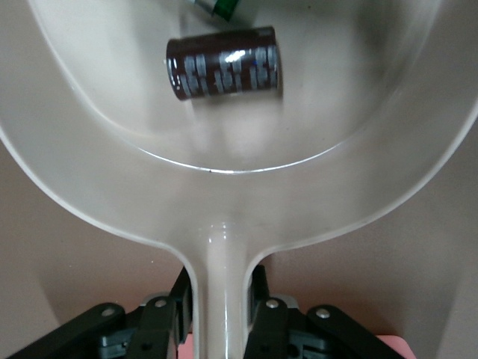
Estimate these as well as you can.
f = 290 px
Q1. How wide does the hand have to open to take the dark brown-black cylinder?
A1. 2.8 centimeters

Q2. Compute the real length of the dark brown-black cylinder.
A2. 5.4 centimeters

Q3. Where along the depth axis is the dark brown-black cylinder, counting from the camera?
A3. 13.8 centimeters

